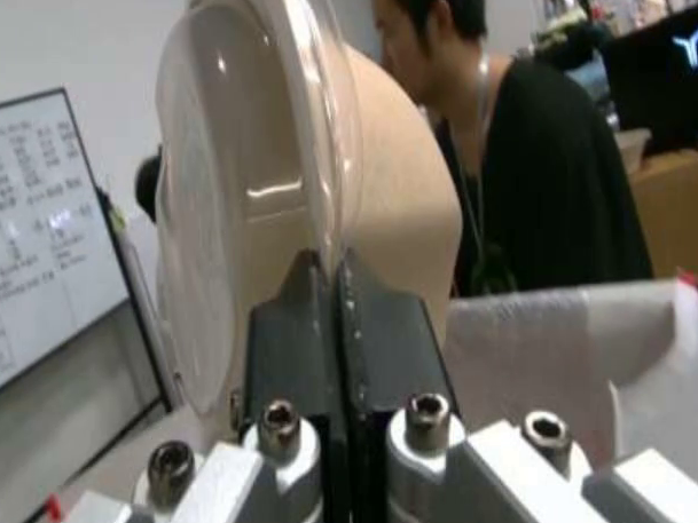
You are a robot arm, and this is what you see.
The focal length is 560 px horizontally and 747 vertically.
[request] What's the distance from my viewpoint to the point at (8, 206), in meters?
[reply] 2.30
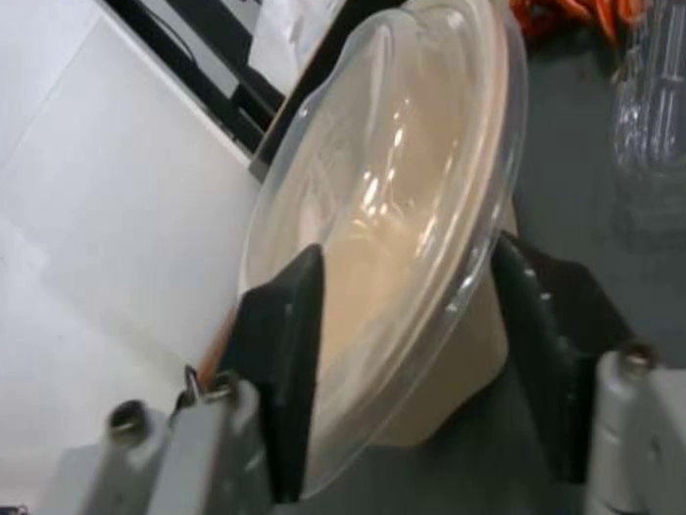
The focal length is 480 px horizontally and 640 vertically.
[request] What's the distance from my viewpoint to the point at (637, 215), in meters?
[reply] 0.15
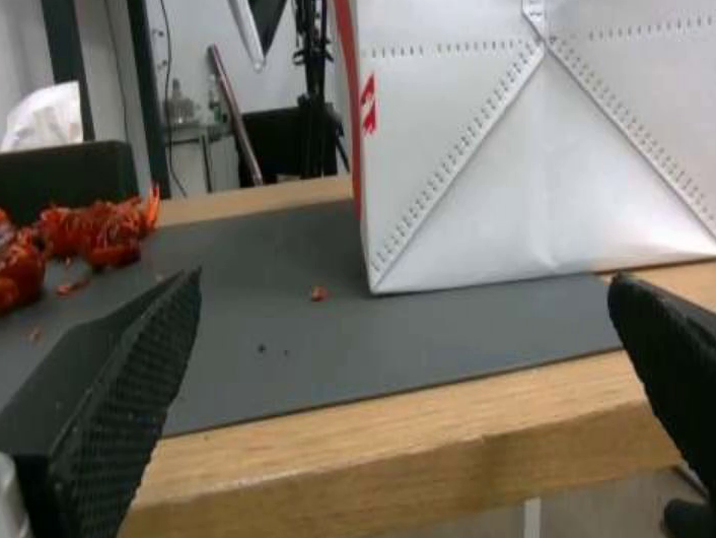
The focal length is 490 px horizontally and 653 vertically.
[request] What's the distance from my viewpoint to the takeout bag at (544, 99), in meters?
[reply] 0.26
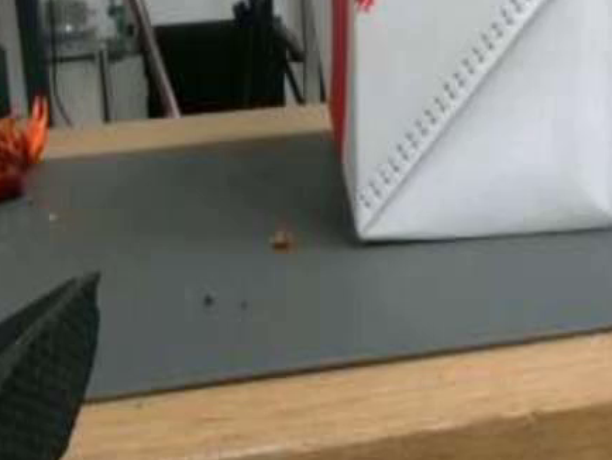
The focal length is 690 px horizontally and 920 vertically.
[request] What's the distance from my viewpoint to the point at (98, 165), in meters?
[reply] 0.51
